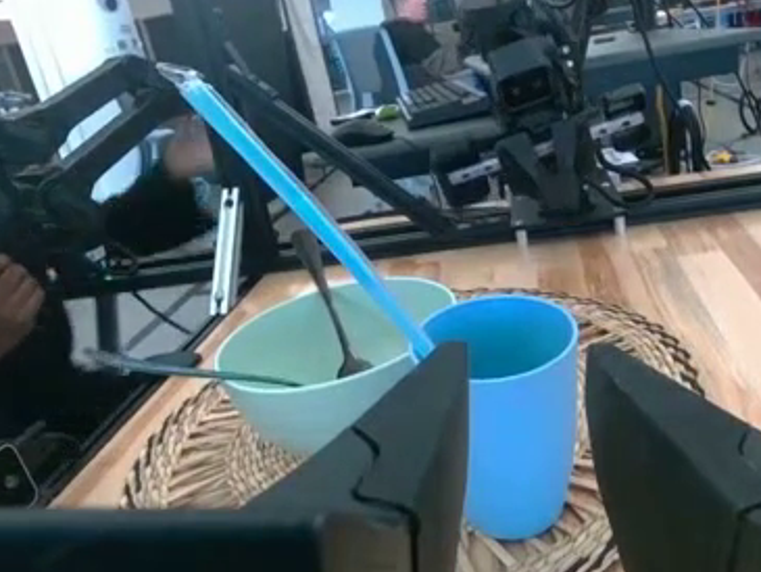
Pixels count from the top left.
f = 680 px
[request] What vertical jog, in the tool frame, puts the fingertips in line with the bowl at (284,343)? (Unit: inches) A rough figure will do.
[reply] 6 inches down
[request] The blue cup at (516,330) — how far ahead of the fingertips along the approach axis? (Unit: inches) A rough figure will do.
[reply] approx. 8 inches
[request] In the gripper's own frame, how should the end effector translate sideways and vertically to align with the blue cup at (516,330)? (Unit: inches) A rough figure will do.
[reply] 1 inch right and 4 inches down
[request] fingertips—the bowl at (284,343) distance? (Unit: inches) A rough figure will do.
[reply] approx. 15 inches
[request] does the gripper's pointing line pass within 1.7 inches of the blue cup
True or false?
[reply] false
